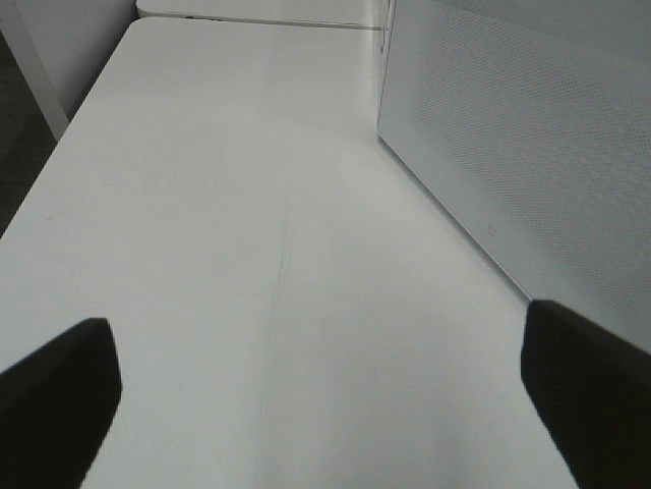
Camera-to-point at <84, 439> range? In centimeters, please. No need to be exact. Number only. 10
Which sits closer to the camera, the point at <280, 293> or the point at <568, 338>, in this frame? point at <568, 338>
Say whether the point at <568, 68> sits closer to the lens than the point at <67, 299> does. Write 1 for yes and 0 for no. 1
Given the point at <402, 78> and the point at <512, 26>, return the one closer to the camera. point at <512, 26>
